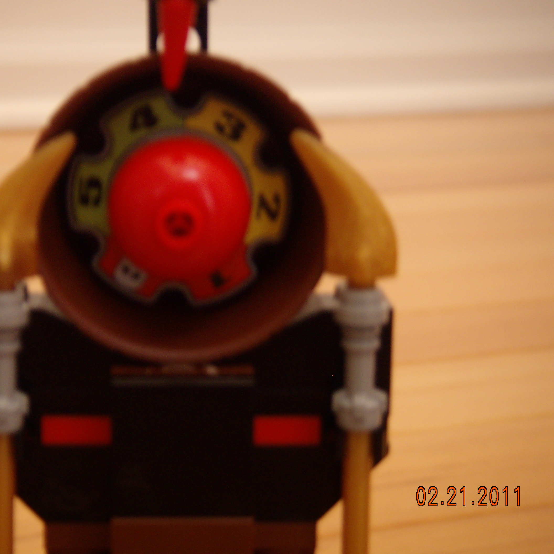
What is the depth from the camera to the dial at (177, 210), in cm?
16.1
